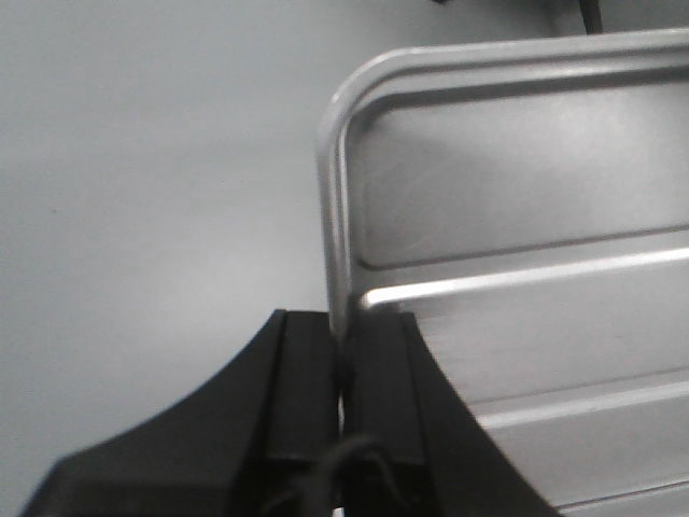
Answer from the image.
Please identify which of the surface at 434,421 and the silver tray at pixel 517,214 is nearest the camera.
=> The surface at 434,421
Please identify which of the surface at 594,98 and the surface at 370,475 is nearest the camera.
=> The surface at 370,475
Please identify which of the surface at 559,245 and the surface at 426,497 is nearest the camera.
=> The surface at 426,497
Tell me the distance from the viewpoint to the surface at 434,348.
=> 14.5 centimeters
How far back from the lens is the surface at 408,275?
=> 12.9 centimeters
Please compute the straight-line distance between the silver tray at pixel 517,214 and the surface at 434,421.
=> 7.3 centimeters
